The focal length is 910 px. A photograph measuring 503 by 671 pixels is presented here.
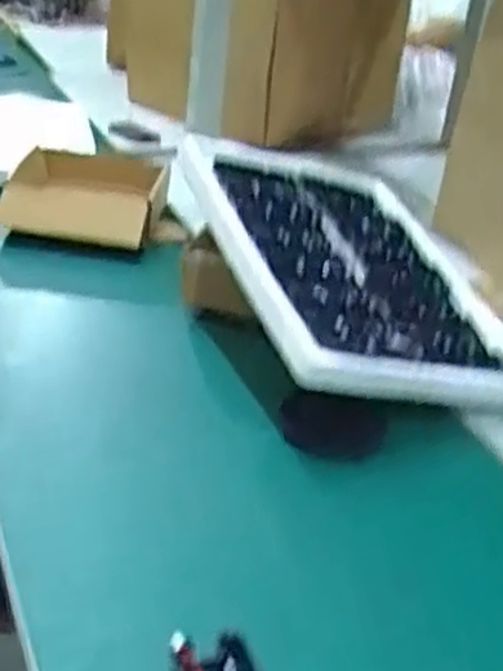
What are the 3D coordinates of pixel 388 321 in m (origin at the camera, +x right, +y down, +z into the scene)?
(0.114, -0.011, 0.769)

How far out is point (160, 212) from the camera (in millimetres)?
1057

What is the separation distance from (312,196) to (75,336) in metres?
0.288

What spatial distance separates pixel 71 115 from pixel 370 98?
475mm

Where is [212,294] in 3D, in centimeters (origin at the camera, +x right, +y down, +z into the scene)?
(-3.8, -3.8, 86.6)

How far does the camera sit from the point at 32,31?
2.101m

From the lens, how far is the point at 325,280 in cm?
77.2

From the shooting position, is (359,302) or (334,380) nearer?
(334,380)

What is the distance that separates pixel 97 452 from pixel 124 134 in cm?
76.8

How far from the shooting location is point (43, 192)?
1039 mm

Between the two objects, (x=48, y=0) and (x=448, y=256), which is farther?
(x=48, y=0)

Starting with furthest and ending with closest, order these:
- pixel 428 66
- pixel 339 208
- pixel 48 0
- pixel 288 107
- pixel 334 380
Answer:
1. pixel 48 0
2. pixel 428 66
3. pixel 288 107
4. pixel 339 208
5. pixel 334 380

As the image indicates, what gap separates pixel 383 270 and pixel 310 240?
73 millimetres

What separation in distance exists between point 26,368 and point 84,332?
62mm

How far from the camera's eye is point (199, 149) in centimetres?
86.1

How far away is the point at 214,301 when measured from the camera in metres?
0.869

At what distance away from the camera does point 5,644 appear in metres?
1.376

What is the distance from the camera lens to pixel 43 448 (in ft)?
2.291

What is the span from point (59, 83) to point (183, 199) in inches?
29.02

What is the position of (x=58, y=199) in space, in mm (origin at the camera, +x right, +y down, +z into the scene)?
(-226, -159, 1064)

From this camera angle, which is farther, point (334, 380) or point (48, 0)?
point (48, 0)

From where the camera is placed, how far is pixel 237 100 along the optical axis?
4.424ft

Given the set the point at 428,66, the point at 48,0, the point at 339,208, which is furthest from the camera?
the point at 48,0
